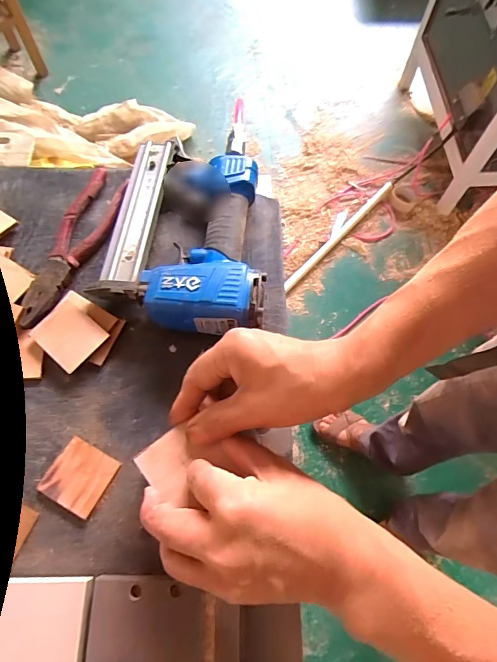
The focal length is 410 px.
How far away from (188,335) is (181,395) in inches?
4.03

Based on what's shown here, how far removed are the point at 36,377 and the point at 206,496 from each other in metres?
0.222

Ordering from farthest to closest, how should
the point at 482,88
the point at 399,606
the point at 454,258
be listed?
the point at 482,88, the point at 454,258, the point at 399,606

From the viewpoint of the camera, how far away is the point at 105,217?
45.3 centimetres

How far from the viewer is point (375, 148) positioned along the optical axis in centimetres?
161.4

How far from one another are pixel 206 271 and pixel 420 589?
27.8 cm

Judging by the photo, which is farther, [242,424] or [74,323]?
[74,323]

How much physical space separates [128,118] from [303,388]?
160.3cm

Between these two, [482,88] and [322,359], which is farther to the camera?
[482,88]

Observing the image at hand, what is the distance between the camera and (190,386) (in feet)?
1.015

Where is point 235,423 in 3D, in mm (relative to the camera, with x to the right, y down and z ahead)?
(-9, 65, 290)

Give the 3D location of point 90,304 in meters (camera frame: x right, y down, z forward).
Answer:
(-0.156, -0.026, 0.408)

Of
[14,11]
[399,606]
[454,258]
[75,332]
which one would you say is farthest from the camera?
[14,11]

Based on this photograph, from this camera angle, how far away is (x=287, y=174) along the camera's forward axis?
61.11 inches

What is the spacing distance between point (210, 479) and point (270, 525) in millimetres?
49

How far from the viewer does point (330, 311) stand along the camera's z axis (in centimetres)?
133.5

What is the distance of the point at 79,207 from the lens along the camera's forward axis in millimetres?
453

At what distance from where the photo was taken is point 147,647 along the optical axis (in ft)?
0.983

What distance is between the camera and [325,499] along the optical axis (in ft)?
0.862

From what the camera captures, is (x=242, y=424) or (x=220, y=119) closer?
(x=242, y=424)

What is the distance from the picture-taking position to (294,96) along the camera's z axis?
1.701 metres

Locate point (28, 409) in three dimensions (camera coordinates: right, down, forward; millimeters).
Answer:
(-202, 73, 380)

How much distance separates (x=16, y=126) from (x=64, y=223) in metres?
1.113
